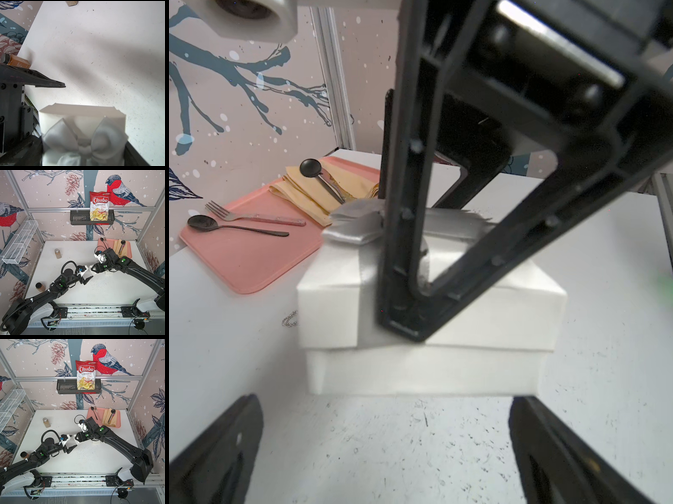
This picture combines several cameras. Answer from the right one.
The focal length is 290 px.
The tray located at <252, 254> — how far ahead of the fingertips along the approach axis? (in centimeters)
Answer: Around 35.5 cm
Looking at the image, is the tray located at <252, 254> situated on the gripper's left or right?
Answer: Left
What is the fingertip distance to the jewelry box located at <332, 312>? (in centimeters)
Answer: Around 4.1 cm
